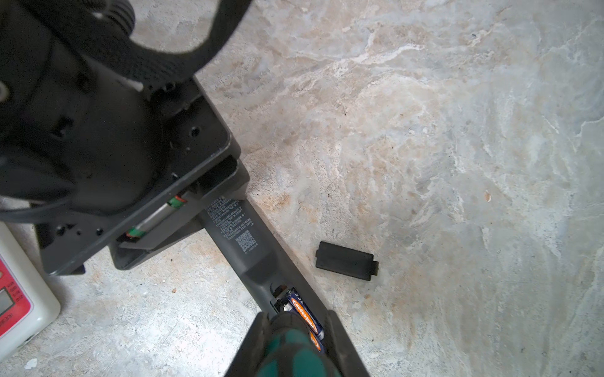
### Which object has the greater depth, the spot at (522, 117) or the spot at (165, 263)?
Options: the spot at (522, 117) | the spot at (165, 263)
the spot at (522, 117)

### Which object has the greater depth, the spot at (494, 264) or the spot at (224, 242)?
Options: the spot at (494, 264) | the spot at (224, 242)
the spot at (494, 264)

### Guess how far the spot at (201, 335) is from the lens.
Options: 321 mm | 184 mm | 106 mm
184 mm

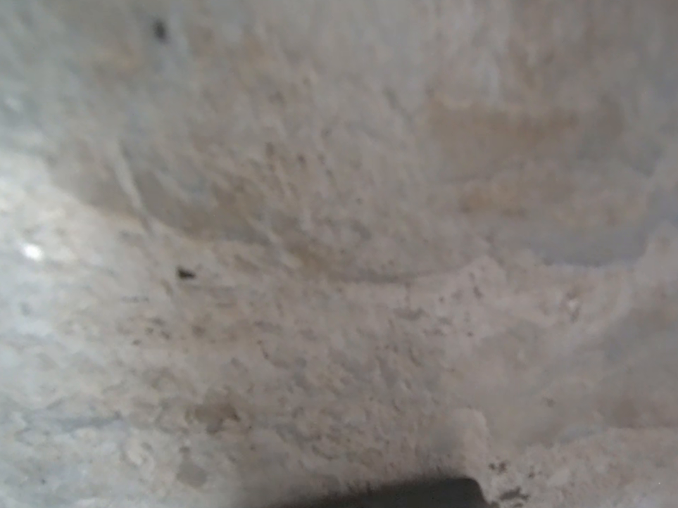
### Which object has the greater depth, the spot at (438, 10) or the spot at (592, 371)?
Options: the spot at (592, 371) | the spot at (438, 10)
the spot at (592, 371)

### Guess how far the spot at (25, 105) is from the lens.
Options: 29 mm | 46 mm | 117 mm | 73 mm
46 mm

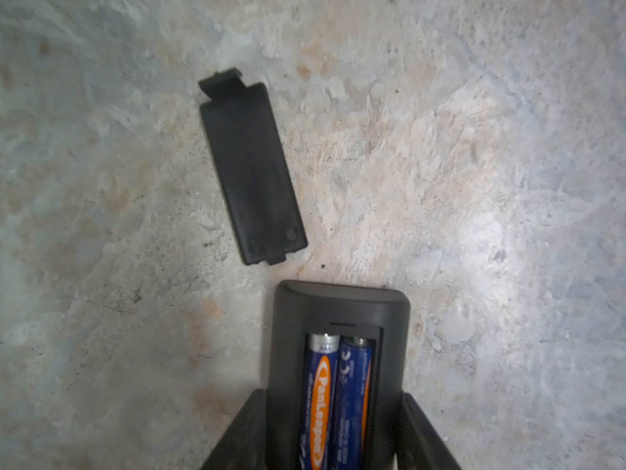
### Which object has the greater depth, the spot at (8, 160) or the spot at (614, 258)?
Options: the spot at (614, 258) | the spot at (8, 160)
the spot at (8, 160)

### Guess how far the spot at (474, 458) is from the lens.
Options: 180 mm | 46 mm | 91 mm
91 mm

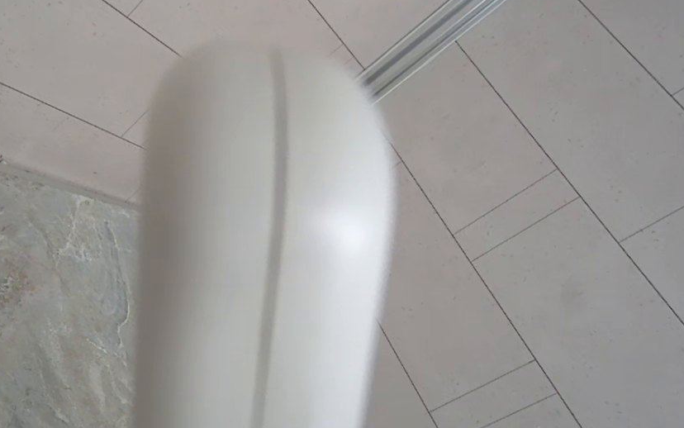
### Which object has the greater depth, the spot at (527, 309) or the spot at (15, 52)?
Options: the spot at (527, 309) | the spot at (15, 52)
the spot at (527, 309)

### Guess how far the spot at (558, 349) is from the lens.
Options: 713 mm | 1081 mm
713 mm

